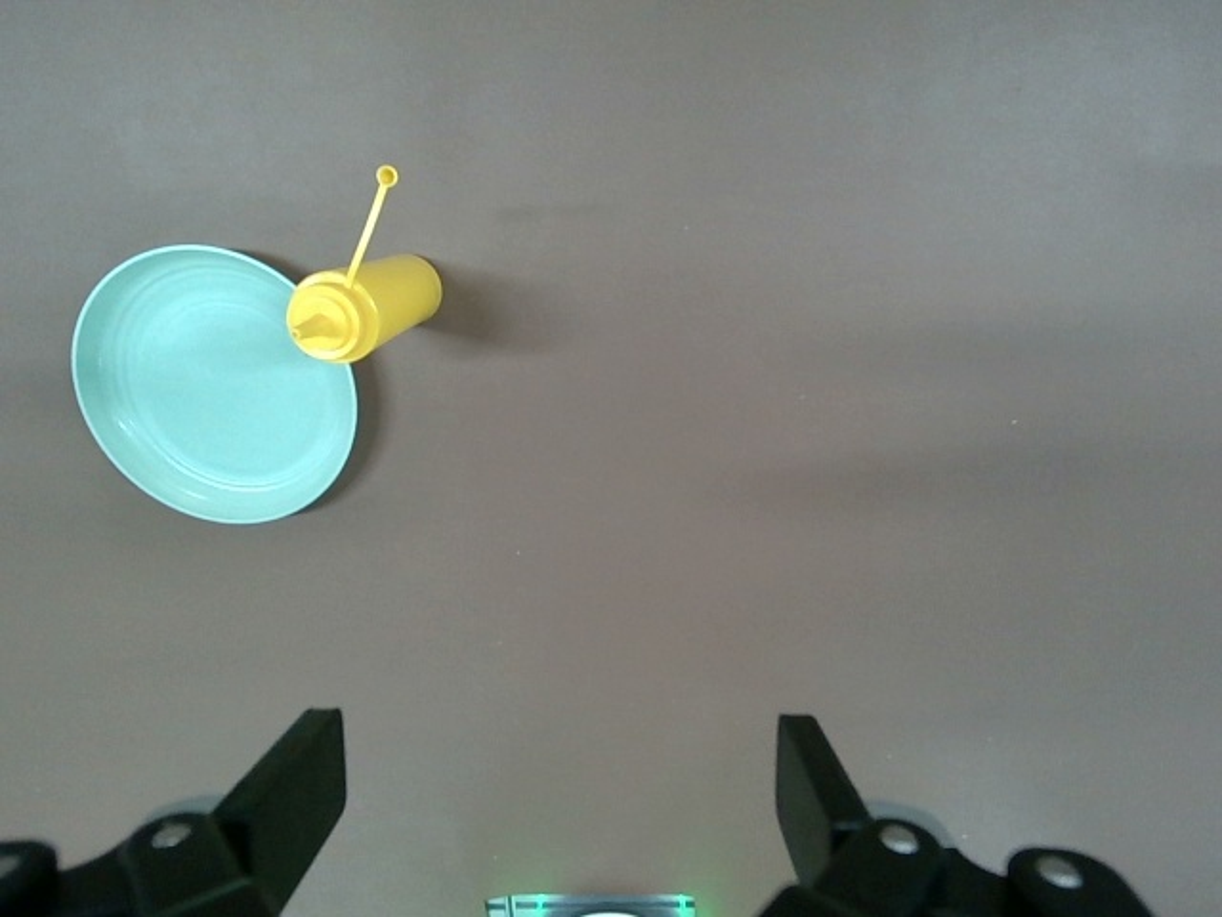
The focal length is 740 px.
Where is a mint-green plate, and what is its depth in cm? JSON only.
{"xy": [205, 405], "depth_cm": 53.3}
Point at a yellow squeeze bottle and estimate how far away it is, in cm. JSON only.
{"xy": [346, 314], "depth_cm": 36.4}
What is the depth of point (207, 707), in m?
0.627
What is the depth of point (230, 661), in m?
0.611
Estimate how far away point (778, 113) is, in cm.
46.5
